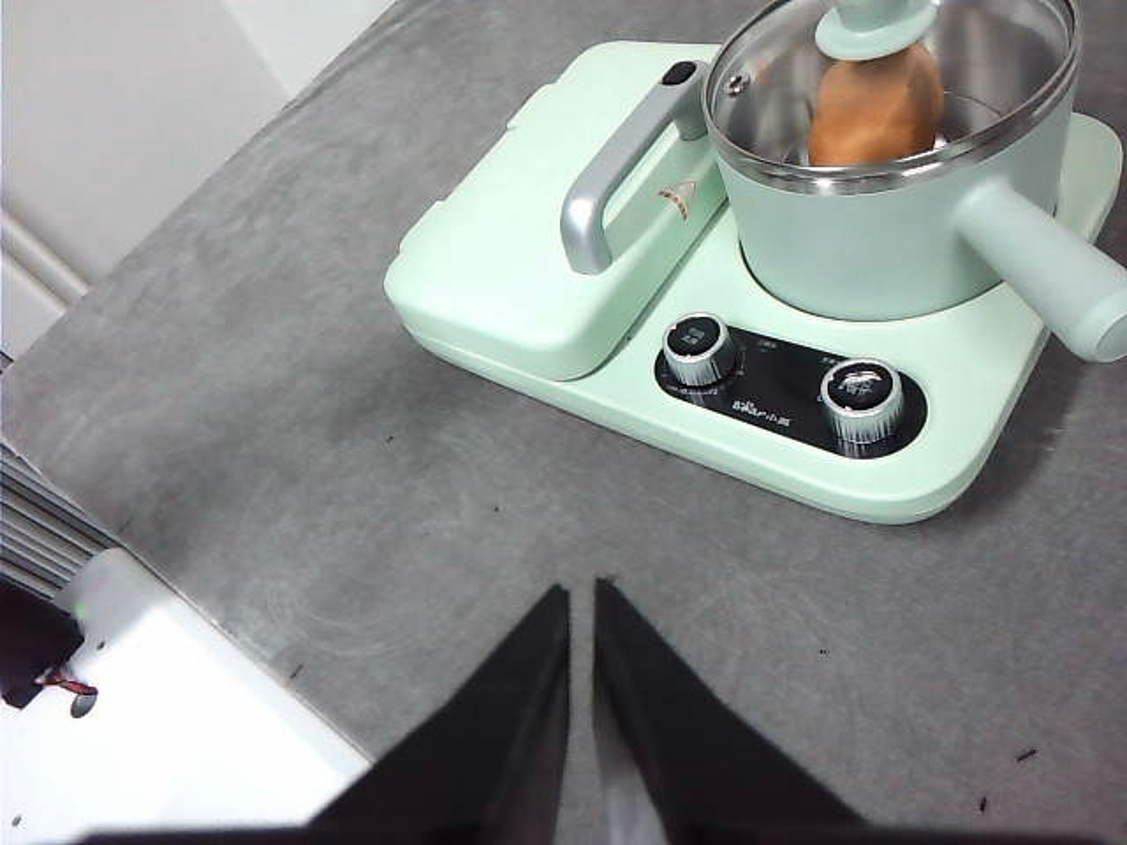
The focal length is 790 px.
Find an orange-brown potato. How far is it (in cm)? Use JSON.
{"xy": [877, 113], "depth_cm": 34.8}
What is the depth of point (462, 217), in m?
0.490
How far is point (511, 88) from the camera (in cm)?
73.9
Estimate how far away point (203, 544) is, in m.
0.528
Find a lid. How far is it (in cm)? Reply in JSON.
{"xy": [1008, 53], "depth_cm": 35.1}
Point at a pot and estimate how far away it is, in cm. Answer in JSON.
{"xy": [898, 238], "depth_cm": 33.4}
